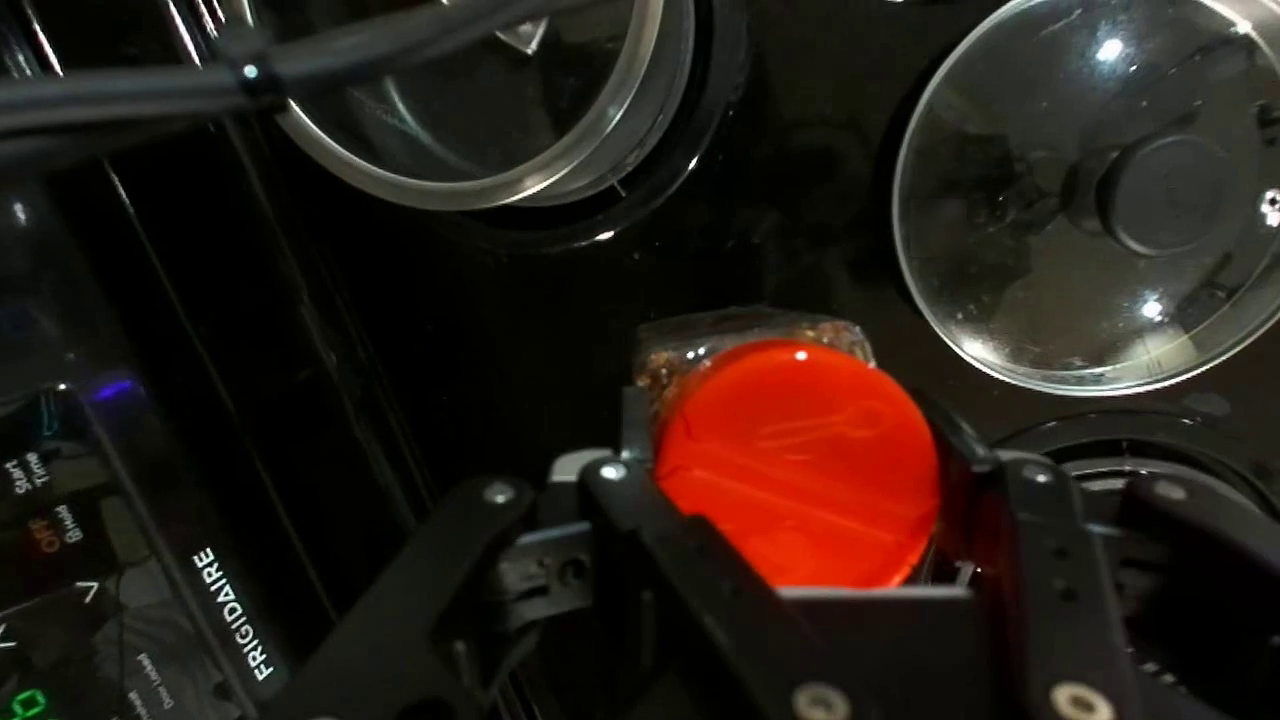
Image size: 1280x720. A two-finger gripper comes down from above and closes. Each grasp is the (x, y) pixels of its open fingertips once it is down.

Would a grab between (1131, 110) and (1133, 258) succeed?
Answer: Yes

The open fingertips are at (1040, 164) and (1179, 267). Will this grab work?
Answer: Yes

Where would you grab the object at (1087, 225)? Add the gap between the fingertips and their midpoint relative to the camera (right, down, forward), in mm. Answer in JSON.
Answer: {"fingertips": [[1098, 264], [1175, 104]], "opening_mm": 73, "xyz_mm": [221, -79, 331]}

